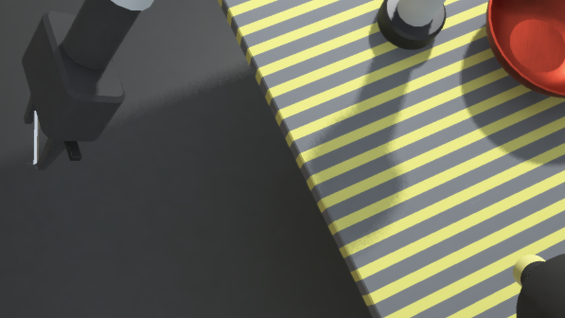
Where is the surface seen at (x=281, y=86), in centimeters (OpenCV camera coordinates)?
(-0.2, -9.2, 78.4)

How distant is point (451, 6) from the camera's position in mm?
850

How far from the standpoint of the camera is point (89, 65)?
50.2 cm

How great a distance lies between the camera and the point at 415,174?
775 mm

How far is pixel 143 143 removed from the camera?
1545 mm

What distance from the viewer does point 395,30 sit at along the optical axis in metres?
0.791

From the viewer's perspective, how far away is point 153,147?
1546 millimetres

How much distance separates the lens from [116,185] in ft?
4.943

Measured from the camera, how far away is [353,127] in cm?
78.1

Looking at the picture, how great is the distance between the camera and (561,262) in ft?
1.478
